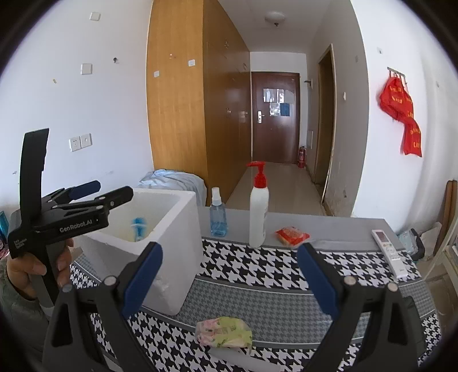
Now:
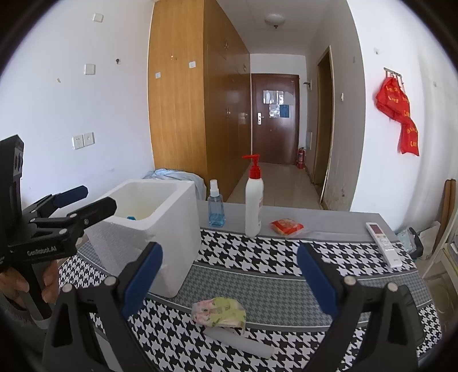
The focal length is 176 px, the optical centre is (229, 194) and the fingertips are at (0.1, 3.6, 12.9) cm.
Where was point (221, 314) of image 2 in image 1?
[226, 335]
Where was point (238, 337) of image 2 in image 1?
[244, 357]
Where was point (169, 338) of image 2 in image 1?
[172, 357]
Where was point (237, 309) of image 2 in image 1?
[243, 330]
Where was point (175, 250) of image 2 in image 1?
[176, 266]
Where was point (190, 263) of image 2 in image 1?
[192, 277]
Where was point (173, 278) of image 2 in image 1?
[175, 295]
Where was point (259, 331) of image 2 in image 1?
[265, 349]
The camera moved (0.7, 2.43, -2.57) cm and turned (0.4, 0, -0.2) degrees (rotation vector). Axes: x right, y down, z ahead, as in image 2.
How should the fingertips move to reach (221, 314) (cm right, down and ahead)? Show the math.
Same point in image 1: (226, 335)
Lens distortion: too large to triangulate
Depth ≈ 21.4 cm
Right of the camera ≈ -1.2 cm
Down from the camera ≈ 17.6 cm
From the fingertips = (right, down, depth) - fingertips = (-1.2, 17.6, 21.4) - (0.1, 3.6, 12.9) = (-1.3, 14.0, 8.5) cm
If I closed now, would that point be between the fingertips? no
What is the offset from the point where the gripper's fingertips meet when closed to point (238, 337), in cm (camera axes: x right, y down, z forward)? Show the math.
Same point in image 1: (244, 357)
Lens distortion: too large to triangulate
Depth ≈ 19.2 cm
Right of the camera ≈ 1.3 cm
Down from the camera ≈ 20.8 cm
From the fingertips = (right, down, depth) - fingertips = (1.3, 20.8, 19.2) - (0.1, 3.6, 12.9) = (1.2, 17.2, 6.3) cm
If I closed now, would that point be between the fingertips? no
